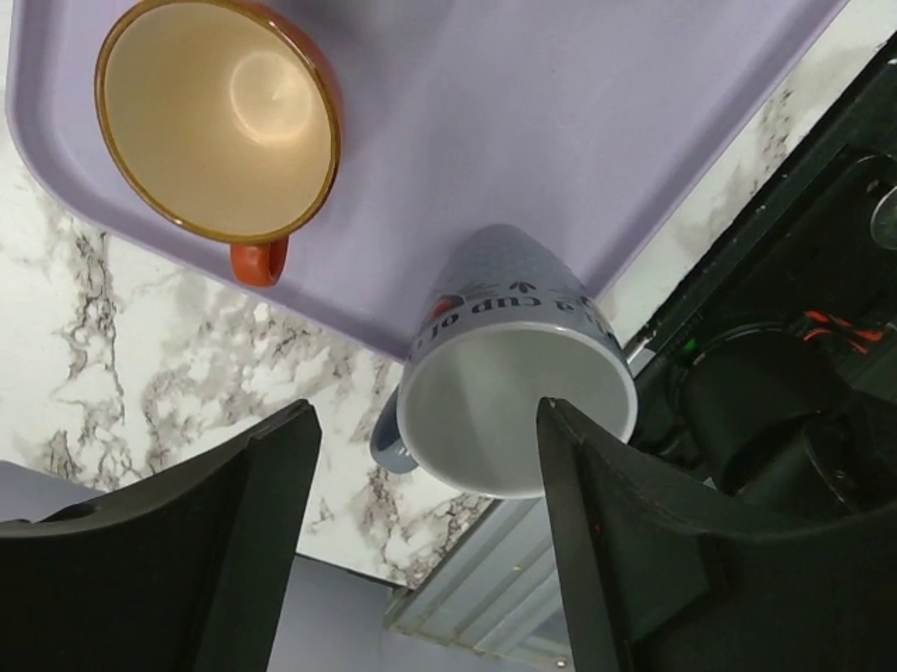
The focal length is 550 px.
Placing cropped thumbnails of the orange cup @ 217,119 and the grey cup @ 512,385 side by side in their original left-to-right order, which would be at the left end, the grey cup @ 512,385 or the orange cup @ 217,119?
the orange cup
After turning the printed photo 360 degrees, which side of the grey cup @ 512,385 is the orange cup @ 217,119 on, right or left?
left
